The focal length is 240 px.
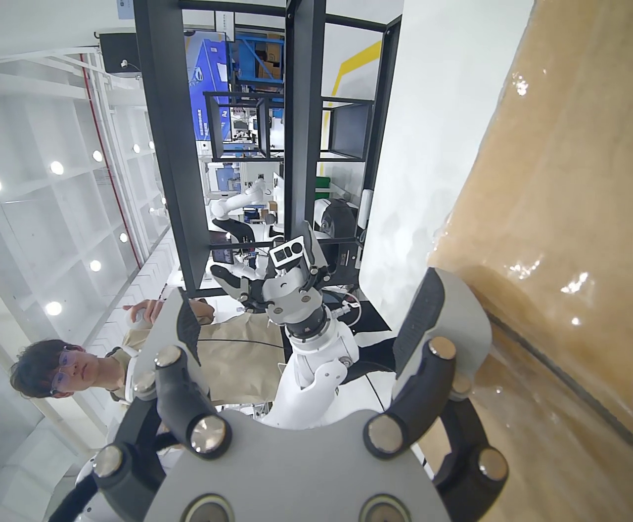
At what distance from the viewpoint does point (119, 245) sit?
14.402 ft

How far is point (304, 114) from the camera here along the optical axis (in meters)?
0.561

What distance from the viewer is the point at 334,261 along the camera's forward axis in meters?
1.531

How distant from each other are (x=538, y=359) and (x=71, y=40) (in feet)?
13.416

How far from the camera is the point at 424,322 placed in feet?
0.274

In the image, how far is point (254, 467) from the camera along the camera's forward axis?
53 mm

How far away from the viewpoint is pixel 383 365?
101.8cm

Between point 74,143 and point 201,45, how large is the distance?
266.9cm

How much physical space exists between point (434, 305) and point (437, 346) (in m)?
0.016

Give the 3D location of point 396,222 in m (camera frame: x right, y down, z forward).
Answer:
(0.165, -0.074, 0.451)

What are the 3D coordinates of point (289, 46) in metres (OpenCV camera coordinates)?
(-0.061, -0.642, 0.668)

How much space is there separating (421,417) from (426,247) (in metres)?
0.358

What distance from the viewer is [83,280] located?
368.2 cm

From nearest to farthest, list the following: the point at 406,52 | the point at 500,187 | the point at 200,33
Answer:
the point at 500,187, the point at 406,52, the point at 200,33

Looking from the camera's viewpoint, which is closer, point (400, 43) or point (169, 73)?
point (400, 43)

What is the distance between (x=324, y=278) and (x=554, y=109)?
9.57 inches

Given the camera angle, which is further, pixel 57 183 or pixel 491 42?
pixel 57 183

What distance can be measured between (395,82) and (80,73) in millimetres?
5340

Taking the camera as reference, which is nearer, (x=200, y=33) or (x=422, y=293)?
(x=422, y=293)

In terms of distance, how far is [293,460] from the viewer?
54mm

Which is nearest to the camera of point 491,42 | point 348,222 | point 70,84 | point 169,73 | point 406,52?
point 491,42

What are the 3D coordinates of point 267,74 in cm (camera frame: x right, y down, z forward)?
(-52.7, -231.6, 281.4)

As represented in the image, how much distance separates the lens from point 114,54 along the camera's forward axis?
2.267m
